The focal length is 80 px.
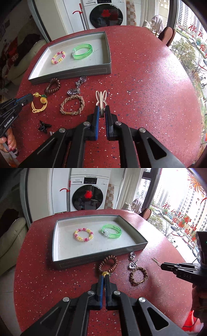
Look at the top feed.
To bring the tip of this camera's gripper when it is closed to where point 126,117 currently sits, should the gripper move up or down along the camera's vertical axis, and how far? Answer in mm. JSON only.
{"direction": "down", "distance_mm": 21}

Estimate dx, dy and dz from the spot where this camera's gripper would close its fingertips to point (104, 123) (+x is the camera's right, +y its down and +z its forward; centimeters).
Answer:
(0.5, 3.1, 1.3)

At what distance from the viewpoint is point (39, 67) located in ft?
0.831

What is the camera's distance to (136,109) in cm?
14.6

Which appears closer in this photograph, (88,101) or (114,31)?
(88,101)

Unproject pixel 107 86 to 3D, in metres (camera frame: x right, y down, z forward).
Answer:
(0.015, -0.005, 0.181)

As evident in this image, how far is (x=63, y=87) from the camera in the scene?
0.639 ft

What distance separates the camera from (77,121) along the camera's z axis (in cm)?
15.0

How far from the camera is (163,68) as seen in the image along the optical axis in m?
0.185

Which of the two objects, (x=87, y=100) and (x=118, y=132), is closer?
(x=118, y=132)

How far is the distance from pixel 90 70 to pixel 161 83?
7.31 inches

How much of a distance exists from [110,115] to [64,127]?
12.1cm

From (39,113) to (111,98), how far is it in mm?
203

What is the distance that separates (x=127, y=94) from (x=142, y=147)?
4.99 inches

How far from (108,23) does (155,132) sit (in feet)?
4.332

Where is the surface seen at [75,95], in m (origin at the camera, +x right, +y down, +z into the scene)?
(-0.059, 0.017, 0.171)

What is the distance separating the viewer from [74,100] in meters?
0.174

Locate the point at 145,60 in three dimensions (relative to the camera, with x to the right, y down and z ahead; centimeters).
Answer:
(13.7, -8.6, 20.7)

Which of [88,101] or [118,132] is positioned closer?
[118,132]

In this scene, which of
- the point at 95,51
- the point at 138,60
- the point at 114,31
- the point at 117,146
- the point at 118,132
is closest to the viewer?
the point at 118,132

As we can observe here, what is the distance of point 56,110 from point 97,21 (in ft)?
4.115

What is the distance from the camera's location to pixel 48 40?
799mm

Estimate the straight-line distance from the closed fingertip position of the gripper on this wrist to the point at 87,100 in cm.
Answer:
5.2

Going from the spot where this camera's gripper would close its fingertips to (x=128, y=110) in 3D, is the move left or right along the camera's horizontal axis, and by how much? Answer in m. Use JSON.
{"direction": "right", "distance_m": 0.052}

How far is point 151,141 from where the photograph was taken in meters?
0.046

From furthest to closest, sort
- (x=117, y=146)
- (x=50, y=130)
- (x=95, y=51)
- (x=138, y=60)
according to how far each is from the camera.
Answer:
(x=95, y=51) → (x=138, y=60) → (x=50, y=130) → (x=117, y=146)

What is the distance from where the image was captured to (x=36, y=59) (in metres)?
0.331
